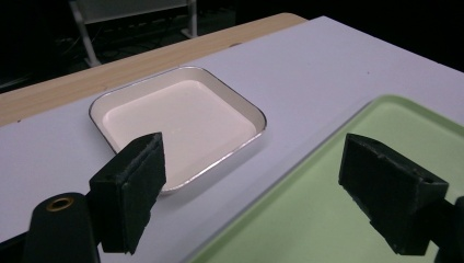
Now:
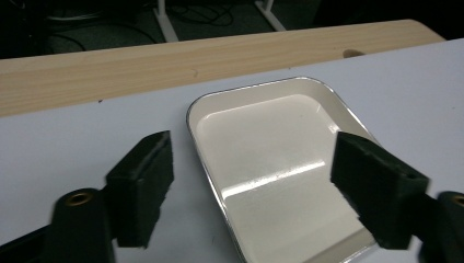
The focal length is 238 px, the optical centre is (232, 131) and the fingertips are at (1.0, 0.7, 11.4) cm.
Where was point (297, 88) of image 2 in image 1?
[182, 76]
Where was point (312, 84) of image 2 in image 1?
[192, 71]
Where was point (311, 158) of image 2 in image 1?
[200, 124]
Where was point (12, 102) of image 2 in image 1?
out of view
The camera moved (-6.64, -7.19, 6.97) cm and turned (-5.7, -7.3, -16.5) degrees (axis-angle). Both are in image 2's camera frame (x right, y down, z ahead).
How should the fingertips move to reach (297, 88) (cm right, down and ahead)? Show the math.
Same point in image 1: (182, 76)
Lens distortion: small
Without the rotation = (182, 76) rotated by (5.7, 7.3, 16.5) degrees = (233, 44)
Disparity in x = 233 − 297 = -64 px
Pixels from centre = 233 − 232 = 1 px
Depth = (focal length × move right − pixels from centre × move ahead) ÷ disparity = (238 × (-6.64) − 1 × 6.97) ÷ (-64) = (-1580.32 − 6.97) ÷ (-64) = -1587.29 ÷ (-64) = 24.8 cm
Right of the camera = (x − centre x) × depth ÷ focal length = (297 − 232) × 24.8 ÷ 238 = 6.8 cm
Down from the camera = (y − centre y) × depth ÷ focal length = (88 − 131) × 24.8 ÷ 238 = -4.5 cm
From the fingertips = (right, down, depth) − fingertips = (6.8, -4.5, 24.8) − (1.0, 0.7, 11.4) = (5.8, -5.2, 13.4) cm
Between the fingers? no
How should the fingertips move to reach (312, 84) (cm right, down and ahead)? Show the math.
Same point in image 1: (192, 71)
Lens distortion: small
Without the rotation = (192, 71) rotated by (5.7, 7.3, 16.5) degrees = (244, 41)
Disparity in x = 244 − 312 = -68 px
Pixels from centre = 244 − 232 = 12 px
Depth = (focal length × move right − pixels from centre × move ahead) ÷ disparity = (238 × (-6.64) − 12 × 6.97) ÷ (-68) = (-1580.32 − 83.64) ÷ (-68) = -1663.96 ÷ (-68) = 24.5 cm
Right of the camera = (x − centre x) × depth ÷ focal length = (312 − 232) × 24.5 ÷ 238 = 8.2 cm
Down from the camera = (y − centre y) × depth ÷ focal length = (84 − 131) × 24.5 ÷ 238 = -4.8 cm
From the fingertips = (right, down, depth) − fingertips = (8.2, -4.8, 24.5) − (1.0, 0.7, 11.4) = (7.2, -5.5, 13.1) cm
Between the fingers? no
